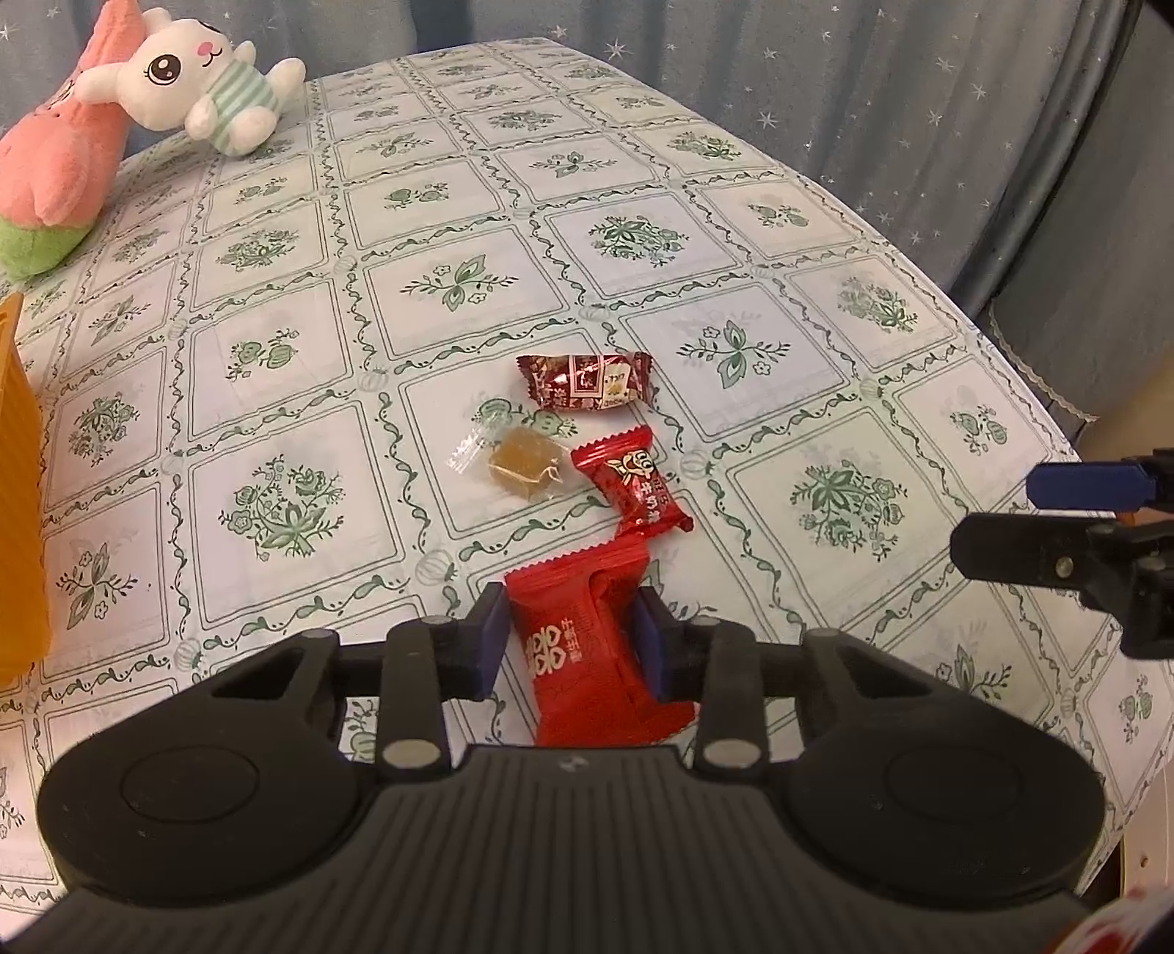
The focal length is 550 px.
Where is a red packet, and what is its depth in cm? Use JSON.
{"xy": [617, 461], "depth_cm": 17.8}
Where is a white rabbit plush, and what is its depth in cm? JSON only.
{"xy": [185, 78], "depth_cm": 25.4}
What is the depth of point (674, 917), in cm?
3.7
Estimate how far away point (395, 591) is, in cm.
17.1
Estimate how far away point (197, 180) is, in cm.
32.7
